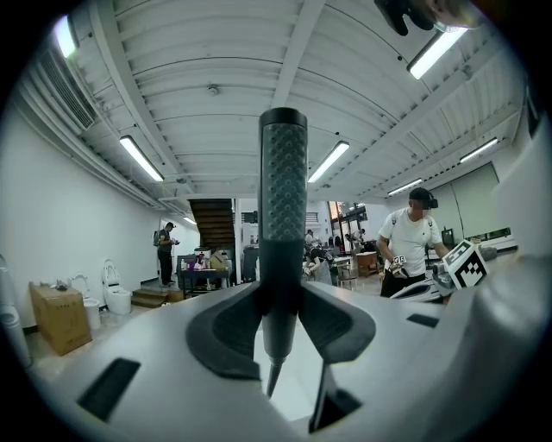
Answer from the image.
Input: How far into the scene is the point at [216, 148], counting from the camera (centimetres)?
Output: 183.7 cm or so.
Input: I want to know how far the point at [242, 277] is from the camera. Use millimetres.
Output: 3139 mm or so.
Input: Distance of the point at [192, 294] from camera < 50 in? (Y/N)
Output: N.
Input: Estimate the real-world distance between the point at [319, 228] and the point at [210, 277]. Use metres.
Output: The distance is about 4.782 m.
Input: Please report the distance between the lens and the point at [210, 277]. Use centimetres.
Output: The camera is 221.4 cm from the point at [210, 277].
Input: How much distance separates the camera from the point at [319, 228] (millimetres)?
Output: The camera is 5658 mm from the point at [319, 228].
